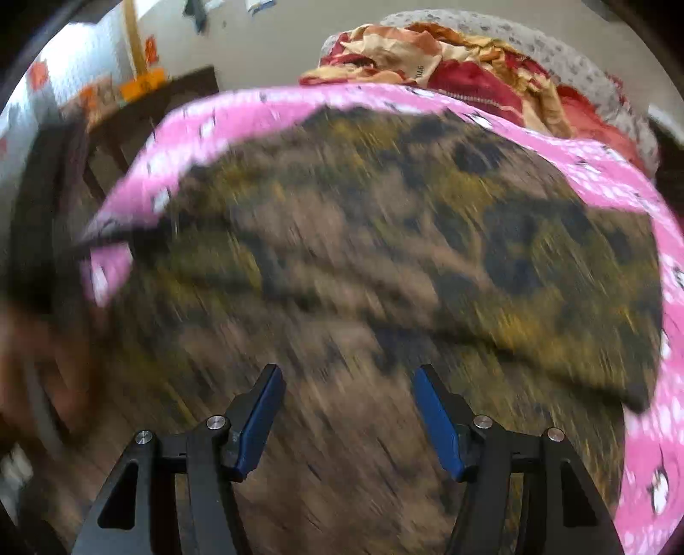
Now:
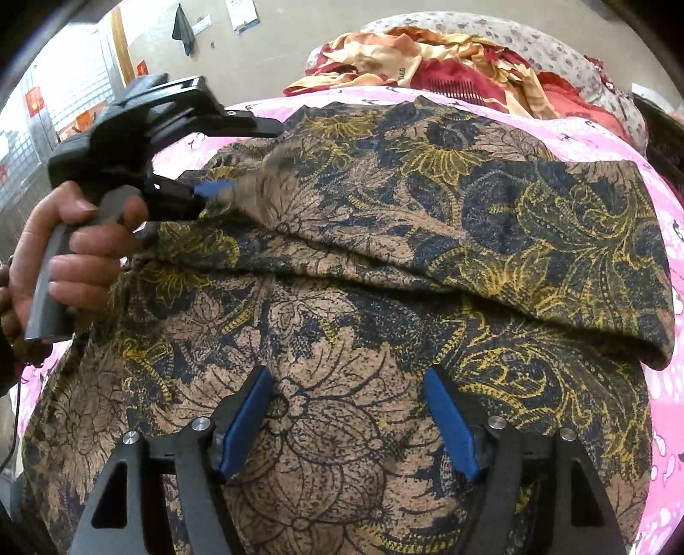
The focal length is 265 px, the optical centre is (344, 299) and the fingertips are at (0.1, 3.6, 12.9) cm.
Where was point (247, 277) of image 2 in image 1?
[267, 300]
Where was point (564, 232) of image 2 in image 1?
[573, 280]
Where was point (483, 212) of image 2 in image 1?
[501, 251]
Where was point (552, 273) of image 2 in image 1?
[559, 323]
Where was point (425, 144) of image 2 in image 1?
[450, 167]
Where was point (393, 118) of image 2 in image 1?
[418, 131]
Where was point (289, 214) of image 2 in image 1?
[312, 235]
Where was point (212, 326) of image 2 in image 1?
[231, 345]
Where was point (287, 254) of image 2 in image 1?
[310, 280]
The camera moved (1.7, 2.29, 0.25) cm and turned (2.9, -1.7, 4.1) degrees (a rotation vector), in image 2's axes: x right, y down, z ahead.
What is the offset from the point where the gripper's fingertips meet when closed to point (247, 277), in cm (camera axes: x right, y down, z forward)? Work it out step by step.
In image 1: (267, 300)
Lens distortion: small
Corrected for the turn = (267, 300) rotated by (-2.9, 1.7, -4.1) degrees = (276, 319)
Shift in y = 319 - 277 = 42 px
Pixels from centre = 319 - 299 = 20 px
Depth = (focal length * move down - pixels from centre * move ahead) / shift = (265 * 2.29 - 20 * 0.25) / 42 = (606.85 - 5) / 42 = 601.85 / 42 = 14.3 cm
Right of the camera: about -5.5 cm
Down from the camera: about -1.2 cm
Offset = (right, down, depth) - fingertips = (-5.5, -1.2, 14.3) - (0.1, 3.6, 12.9) = (-5.6, -4.8, 1.4) cm
Between the fingers? no
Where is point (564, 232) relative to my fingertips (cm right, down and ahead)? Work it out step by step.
In image 1: (573, 280)
Lens distortion: too large to triangulate
Estimated depth: about 12.1 cm
Right of the camera: about 14.0 cm
Down from the camera: about -4.3 cm
Offset = (right, down, depth) - fingertips = (14.0, -4.3, 12.1) - (0.1, 3.6, 12.9) = (13.9, -7.9, -0.8) cm
Between the fingers? no
